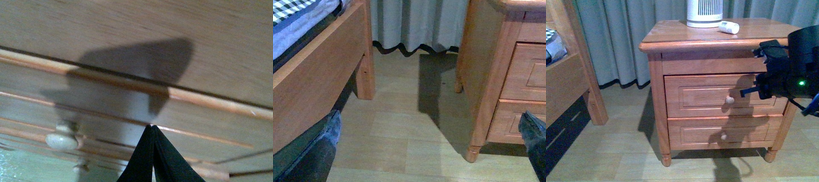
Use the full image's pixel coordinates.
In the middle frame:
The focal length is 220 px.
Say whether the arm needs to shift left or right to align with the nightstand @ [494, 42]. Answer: Right
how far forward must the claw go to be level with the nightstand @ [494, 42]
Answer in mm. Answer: 364 millimetres
